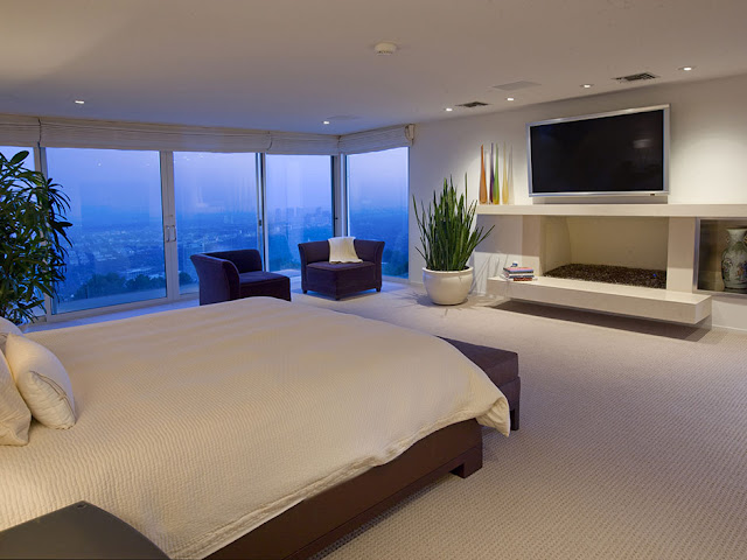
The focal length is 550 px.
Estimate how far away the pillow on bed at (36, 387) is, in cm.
169.0
